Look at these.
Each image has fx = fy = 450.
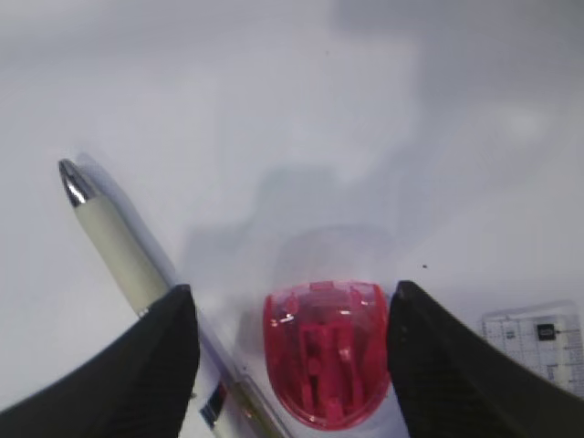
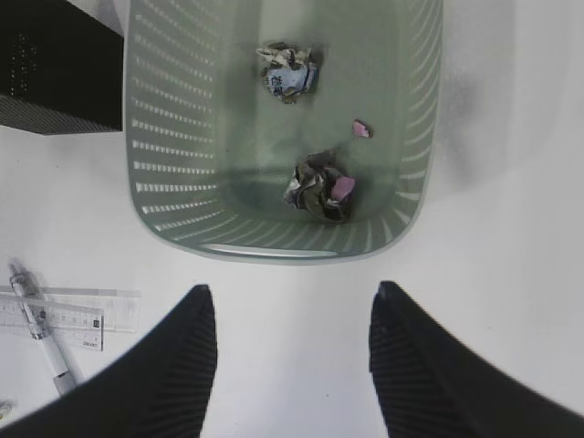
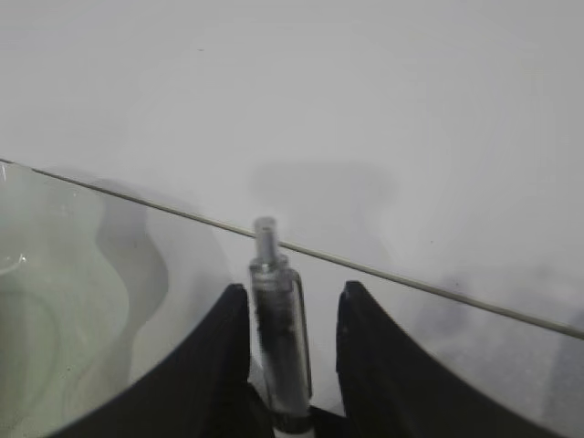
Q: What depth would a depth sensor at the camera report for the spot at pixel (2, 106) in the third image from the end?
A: 6.0 in
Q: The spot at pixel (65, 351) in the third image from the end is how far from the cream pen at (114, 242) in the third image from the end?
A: 1.7 in
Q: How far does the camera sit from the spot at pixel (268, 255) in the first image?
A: 5.8 in
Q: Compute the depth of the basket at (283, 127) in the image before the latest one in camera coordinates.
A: 12.0 in
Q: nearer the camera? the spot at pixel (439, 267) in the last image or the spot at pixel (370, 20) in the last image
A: The spot at pixel (439, 267) in the last image
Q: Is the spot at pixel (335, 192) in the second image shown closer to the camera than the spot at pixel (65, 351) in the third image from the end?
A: No
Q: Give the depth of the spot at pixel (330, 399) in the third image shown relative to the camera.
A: 9.2 in
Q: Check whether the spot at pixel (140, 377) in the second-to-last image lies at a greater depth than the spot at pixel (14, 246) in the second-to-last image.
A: No
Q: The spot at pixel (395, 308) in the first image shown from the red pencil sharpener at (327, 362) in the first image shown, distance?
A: 1.3 in
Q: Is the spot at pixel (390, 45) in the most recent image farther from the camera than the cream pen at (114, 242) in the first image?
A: Yes
